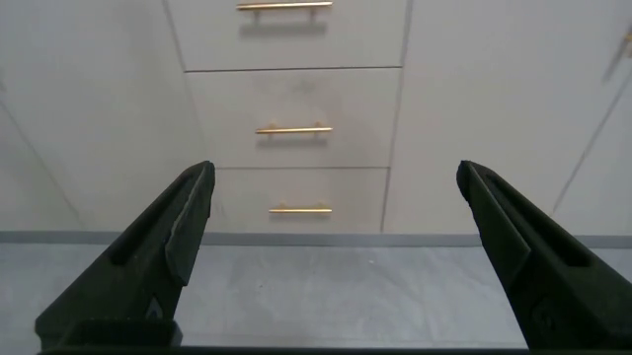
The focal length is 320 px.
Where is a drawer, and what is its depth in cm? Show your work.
Location: (348, 35)
Opposite edges: (177, 35), (403, 35)
Span in pixels = 403 - 177 = 226 px
Physical span ≈ 38.6 cm
Distance from the camera = focal length · physical span / span in pixels = 320 · 38.6 / 226 = 54.7 cm
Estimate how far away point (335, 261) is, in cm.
88.5
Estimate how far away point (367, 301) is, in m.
0.797
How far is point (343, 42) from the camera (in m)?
0.550
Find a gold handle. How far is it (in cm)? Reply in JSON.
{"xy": [281, 208], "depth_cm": 78.7}
